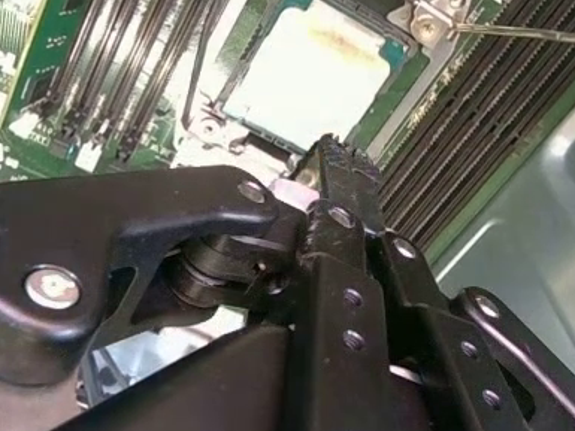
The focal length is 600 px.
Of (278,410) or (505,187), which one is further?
(505,187)

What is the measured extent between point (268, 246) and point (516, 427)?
0.051 metres

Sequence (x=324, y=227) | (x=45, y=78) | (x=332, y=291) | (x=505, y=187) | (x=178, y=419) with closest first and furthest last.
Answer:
(x=178, y=419) → (x=332, y=291) → (x=324, y=227) → (x=45, y=78) → (x=505, y=187)

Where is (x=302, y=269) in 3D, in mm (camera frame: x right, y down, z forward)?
(3, 9, 101)

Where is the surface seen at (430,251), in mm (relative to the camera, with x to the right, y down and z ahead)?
(61, 15, 252)

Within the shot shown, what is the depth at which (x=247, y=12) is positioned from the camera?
0.198 metres

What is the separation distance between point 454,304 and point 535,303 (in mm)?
93

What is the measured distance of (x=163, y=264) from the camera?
0.359ft

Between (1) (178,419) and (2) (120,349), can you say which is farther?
(2) (120,349)

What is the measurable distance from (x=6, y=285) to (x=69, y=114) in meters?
0.158

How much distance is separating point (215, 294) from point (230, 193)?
19 mm

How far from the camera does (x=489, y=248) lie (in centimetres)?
23.3

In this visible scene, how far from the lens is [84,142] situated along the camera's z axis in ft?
0.695

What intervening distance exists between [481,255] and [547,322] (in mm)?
50

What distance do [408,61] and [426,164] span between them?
0.042 m

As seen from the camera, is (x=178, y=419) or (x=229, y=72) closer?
(x=178, y=419)

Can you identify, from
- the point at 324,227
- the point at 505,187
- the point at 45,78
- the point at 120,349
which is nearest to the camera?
the point at 324,227

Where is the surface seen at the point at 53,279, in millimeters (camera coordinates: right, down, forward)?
(-28, 8, 71)

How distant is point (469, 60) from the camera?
208 mm

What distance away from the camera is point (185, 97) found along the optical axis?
214 mm

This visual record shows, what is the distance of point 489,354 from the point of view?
0.315 ft

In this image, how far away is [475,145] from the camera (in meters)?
0.225

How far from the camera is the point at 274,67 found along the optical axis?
7.93 inches
